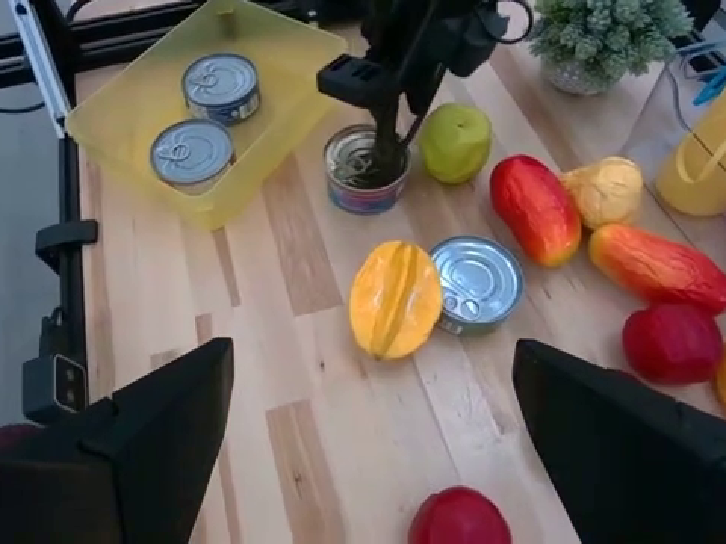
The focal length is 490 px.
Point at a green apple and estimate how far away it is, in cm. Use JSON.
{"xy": [454, 135], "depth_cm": 46.0}
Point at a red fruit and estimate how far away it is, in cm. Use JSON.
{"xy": [457, 516], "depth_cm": 31.5}
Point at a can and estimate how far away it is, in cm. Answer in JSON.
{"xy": [481, 272], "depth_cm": 42.3}
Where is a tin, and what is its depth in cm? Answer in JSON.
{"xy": [192, 150], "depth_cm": 50.2}
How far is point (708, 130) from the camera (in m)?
0.411
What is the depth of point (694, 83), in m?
0.437
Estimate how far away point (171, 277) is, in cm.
46.9
